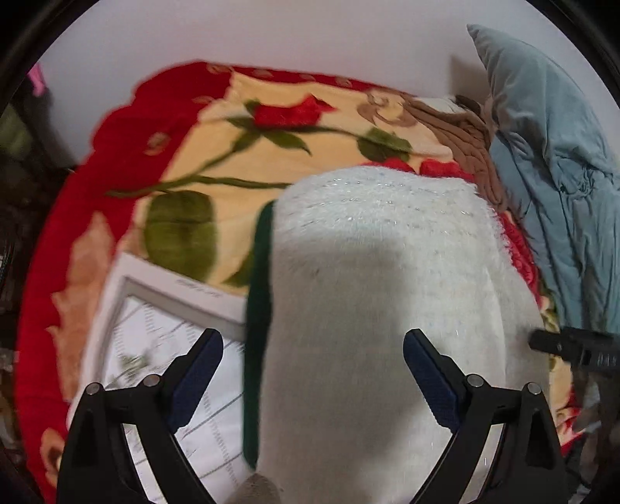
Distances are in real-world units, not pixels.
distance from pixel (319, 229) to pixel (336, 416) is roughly 125 millimetres
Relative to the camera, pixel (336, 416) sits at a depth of 118 millimetres.
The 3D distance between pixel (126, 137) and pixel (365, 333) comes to 545 millimetres.
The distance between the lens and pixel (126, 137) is 324 millimetres.
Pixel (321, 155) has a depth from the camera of 366 millimetres.
